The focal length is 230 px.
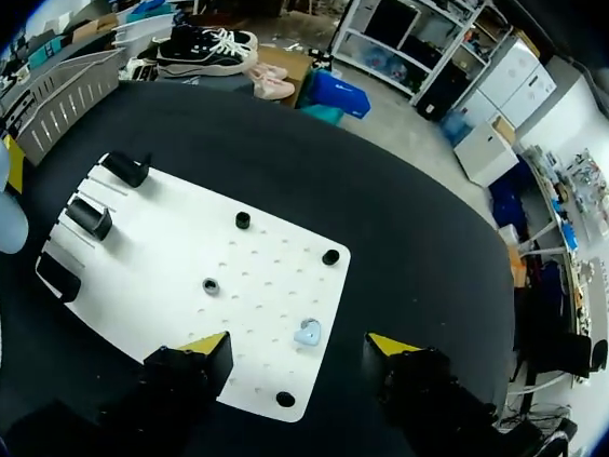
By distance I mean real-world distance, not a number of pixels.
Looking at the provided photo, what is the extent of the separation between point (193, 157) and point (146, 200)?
73 mm

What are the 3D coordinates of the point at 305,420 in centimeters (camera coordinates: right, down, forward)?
(0.2, 15.2, 13.3)

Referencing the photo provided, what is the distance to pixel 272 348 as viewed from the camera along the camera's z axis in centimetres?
15.1

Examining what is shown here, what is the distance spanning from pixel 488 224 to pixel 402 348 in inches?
16.67

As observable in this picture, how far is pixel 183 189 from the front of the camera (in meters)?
0.189

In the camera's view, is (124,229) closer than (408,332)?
Yes

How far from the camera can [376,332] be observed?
0.610ft

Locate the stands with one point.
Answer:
(89,215)

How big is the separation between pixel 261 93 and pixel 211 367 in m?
0.786

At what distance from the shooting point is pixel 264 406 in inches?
5.01

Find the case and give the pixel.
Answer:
(0, 219)

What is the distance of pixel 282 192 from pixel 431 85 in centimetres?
296.9

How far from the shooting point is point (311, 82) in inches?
43.12

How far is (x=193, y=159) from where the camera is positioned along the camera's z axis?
0.217 metres

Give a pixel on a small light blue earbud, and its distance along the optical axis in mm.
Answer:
(307,332), 135 mm

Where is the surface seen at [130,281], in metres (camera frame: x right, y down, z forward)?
(-0.139, 0.039, 0.140)

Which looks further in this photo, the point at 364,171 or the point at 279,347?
the point at 364,171

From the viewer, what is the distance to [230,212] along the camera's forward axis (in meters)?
0.192

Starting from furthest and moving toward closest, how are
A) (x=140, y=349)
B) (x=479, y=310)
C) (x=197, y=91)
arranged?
(x=197, y=91)
(x=479, y=310)
(x=140, y=349)

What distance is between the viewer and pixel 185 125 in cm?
23.8
